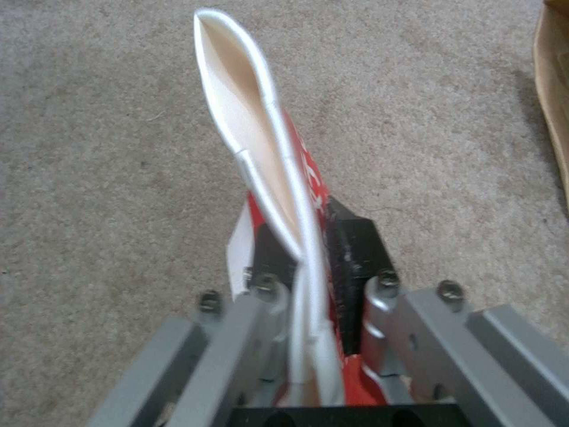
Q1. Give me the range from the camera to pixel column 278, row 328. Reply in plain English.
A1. Somewhere near 3.3 inches.

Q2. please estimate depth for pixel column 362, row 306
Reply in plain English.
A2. Roughly 3.6 inches.

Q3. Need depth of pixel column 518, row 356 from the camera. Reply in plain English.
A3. Looks like 2.5 inches.

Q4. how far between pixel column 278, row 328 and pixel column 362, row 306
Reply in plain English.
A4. 1.1 inches

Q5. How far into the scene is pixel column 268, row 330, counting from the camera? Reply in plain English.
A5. Its depth is about 3.2 inches.

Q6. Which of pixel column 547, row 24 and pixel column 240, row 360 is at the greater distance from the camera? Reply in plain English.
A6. That would be pixel column 547, row 24.

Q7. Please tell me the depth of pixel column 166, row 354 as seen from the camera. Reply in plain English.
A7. Roughly 2.6 inches from the viewpoint.

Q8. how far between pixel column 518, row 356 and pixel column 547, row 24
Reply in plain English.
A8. About 11.2 inches apart.

